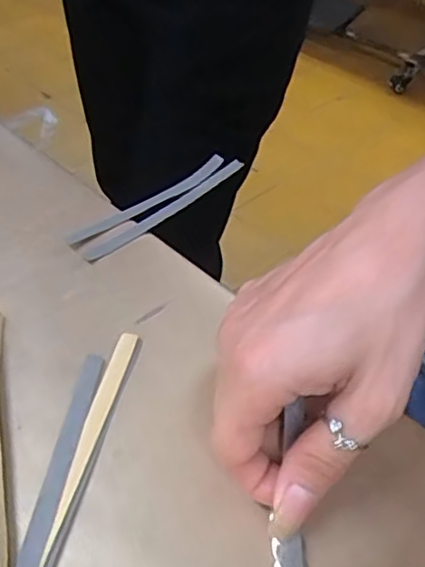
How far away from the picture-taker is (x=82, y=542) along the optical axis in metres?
0.230

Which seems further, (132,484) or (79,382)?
(79,382)

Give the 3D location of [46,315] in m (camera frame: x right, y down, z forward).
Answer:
(-0.083, 0.016, 0.305)

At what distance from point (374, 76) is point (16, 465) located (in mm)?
2019

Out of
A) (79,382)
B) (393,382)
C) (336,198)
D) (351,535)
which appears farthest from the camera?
(336,198)

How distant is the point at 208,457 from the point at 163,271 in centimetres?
11.3

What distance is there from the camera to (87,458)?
0.252 m

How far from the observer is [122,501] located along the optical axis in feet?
0.799

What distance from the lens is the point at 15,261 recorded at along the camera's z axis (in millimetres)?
331

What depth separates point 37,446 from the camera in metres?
0.258

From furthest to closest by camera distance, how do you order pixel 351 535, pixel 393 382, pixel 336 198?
pixel 336 198
pixel 351 535
pixel 393 382

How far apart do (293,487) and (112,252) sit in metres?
0.169

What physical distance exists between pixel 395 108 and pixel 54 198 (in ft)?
5.984

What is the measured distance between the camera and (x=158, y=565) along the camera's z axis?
0.753ft

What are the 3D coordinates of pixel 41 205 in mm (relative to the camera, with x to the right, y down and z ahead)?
(-102, -47, 361)

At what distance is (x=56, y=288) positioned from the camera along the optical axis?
32.0cm

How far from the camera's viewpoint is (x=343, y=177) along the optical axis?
6.471 feet

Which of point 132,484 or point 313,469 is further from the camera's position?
point 132,484

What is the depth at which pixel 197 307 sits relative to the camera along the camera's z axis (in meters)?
0.319

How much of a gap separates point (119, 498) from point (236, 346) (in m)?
0.080

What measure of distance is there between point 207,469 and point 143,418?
0.117ft

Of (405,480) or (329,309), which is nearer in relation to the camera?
(329,309)

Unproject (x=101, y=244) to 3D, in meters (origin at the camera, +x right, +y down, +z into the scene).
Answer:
(-0.063, -0.022, 0.343)
